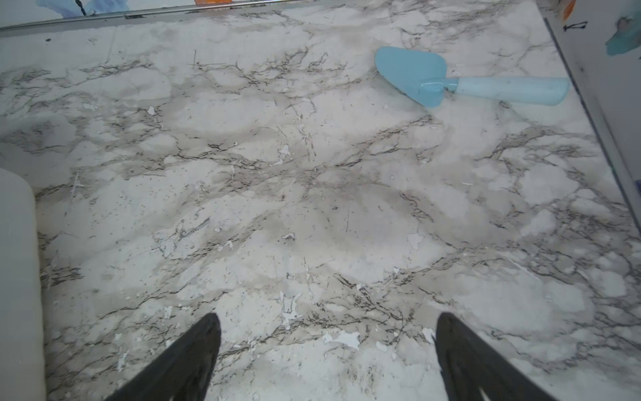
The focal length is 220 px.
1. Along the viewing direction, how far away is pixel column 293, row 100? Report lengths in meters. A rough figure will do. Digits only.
0.28
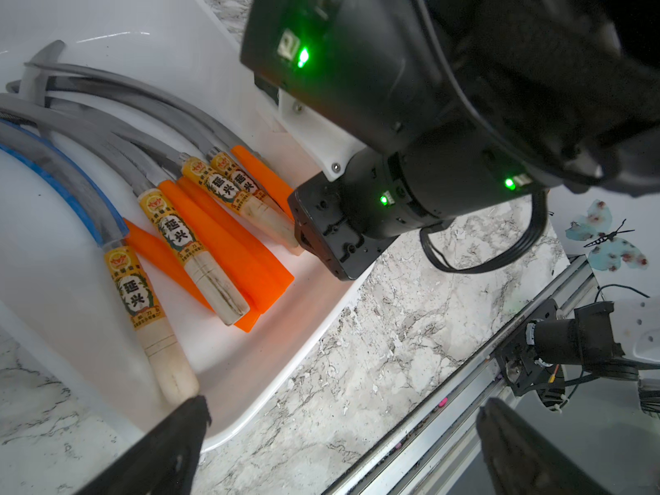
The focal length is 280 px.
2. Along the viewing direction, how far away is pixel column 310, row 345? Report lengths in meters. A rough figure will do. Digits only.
0.23
